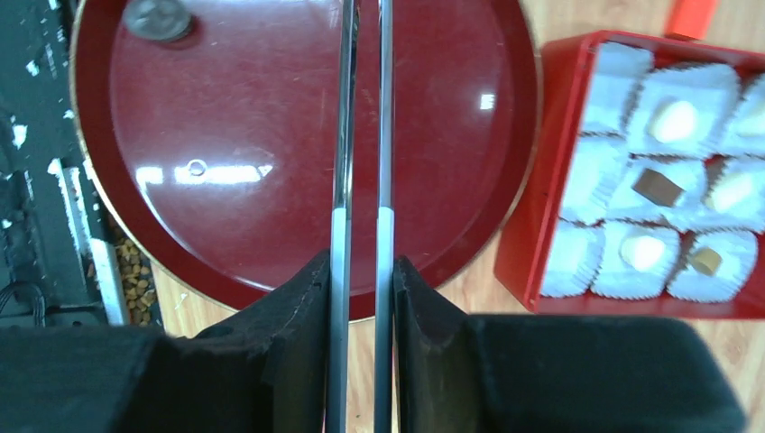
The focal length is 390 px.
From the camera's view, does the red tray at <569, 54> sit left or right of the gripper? Right
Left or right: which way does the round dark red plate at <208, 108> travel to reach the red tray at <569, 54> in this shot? Right
